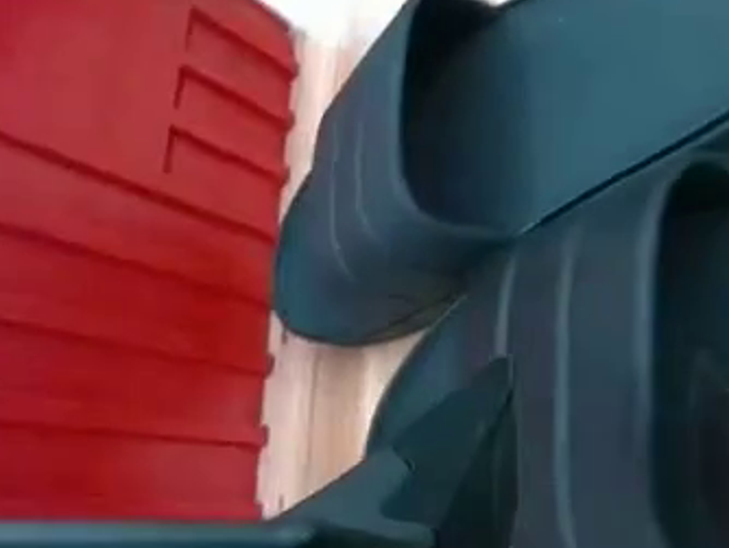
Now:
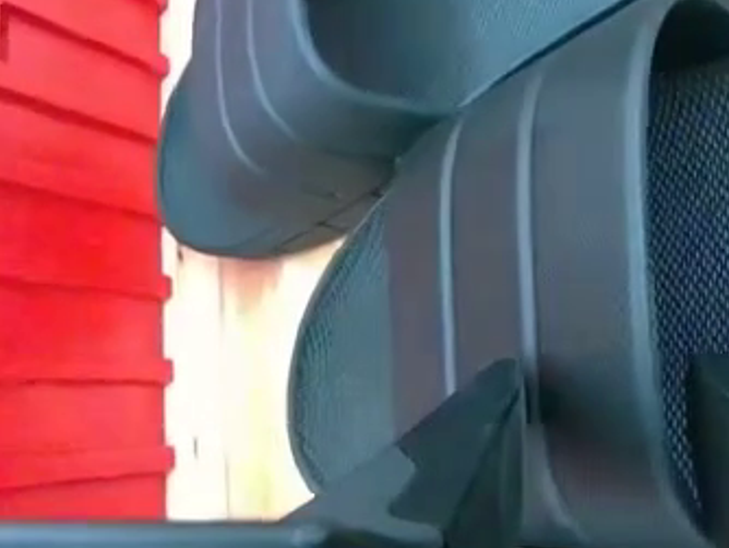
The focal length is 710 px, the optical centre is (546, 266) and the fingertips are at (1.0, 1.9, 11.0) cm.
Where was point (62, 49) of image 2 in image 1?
[209, 161]
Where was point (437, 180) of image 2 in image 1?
[498, 293]
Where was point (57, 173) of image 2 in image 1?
[194, 264]
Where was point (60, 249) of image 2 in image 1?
[187, 328]
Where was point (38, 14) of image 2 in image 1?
[195, 134]
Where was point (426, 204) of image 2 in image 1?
[487, 312]
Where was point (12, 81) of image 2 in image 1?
[171, 189]
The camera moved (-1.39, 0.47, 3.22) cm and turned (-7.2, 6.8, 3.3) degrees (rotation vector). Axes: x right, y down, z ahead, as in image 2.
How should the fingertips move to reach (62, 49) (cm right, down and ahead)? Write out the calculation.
Match in image 1: (209, 161)
Lens distortion: small, but the shift is too small to rely on once the turn is undone
Depth by eye ≈ 25.1 cm
Right of the camera ≈ -17.4 cm
Down from the camera ≈ -7.8 cm
Offset = (right, down, depth) - fingertips = (-17.4, -7.8, 25.1) - (1.0, 1.9, 11.0) = (-18.4, -9.7, 14.1) cm
If I closed now, would that point be between the fingertips? no
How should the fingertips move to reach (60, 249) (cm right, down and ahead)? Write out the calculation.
Match in image 1: (187, 328)
Lens distortion: small, but the shift is too small to rely on once the turn is undone
Depth by eye ≈ 23.4 cm
Right of the camera ≈ -16.3 cm
Down from the camera ≈ -0.5 cm
Offset = (right, down, depth) - fingertips = (-16.3, -0.5, 23.4) - (1.0, 1.9, 11.0) = (-17.3, -2.4, 12.4) cm
If I closed now, would that point be between the fingertips? no
